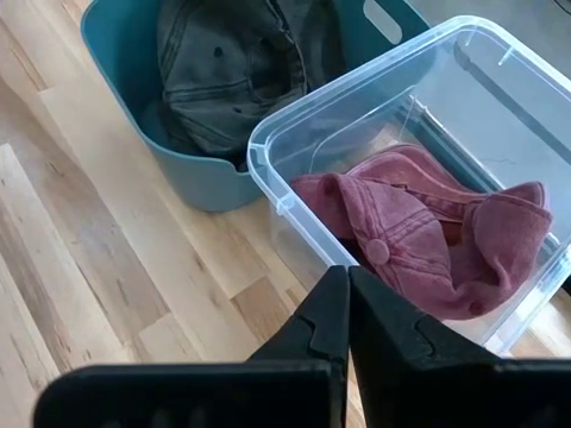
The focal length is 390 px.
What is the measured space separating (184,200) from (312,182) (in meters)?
0.143

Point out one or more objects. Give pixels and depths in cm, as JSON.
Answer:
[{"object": "red hat", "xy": [427, 238], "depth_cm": 24.8}, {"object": "grey hat", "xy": [225, 60], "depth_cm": 39.2}]

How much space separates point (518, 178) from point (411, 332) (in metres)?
0.366

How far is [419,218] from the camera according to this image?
0.857ft

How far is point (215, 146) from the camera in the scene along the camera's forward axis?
0.374 meters

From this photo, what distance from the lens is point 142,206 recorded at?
371mm

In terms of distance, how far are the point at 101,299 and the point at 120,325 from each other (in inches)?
1.11

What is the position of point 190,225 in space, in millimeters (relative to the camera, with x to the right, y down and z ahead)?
(-87, 11, 366)

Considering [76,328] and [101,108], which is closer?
[76,328]

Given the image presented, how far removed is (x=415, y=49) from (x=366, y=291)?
0.265 meters

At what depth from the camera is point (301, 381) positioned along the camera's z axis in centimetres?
3.4

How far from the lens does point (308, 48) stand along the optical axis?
433 mm

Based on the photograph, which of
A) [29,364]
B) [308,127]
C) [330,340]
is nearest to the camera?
[330,340]

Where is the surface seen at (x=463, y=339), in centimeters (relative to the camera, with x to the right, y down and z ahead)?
(3.0, 2.1, 6.2)

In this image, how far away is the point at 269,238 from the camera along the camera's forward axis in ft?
1.201

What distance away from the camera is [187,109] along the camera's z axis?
37.6 cm

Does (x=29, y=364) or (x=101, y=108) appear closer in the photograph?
(x=29, y=364)

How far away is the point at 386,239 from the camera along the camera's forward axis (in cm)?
24.1
